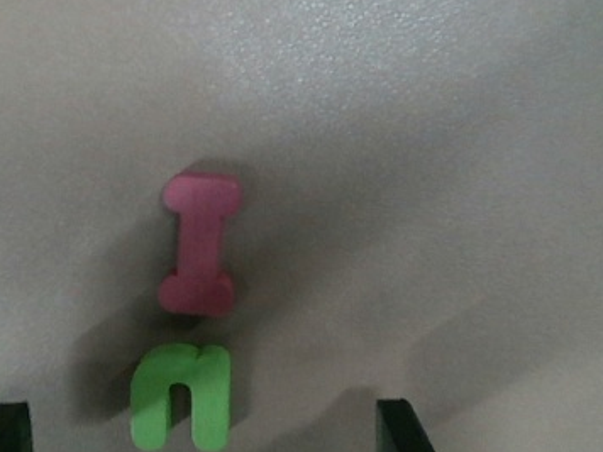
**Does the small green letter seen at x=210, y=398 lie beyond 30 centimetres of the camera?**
No.

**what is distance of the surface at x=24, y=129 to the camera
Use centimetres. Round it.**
About 15 centimetres.

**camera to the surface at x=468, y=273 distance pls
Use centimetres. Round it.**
About 16 centimetres.

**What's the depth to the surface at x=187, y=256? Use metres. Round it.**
About 0.15 metres.

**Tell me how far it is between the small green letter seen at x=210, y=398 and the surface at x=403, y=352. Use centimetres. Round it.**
About 5 centimetres.

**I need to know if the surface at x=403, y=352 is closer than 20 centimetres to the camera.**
Yes.

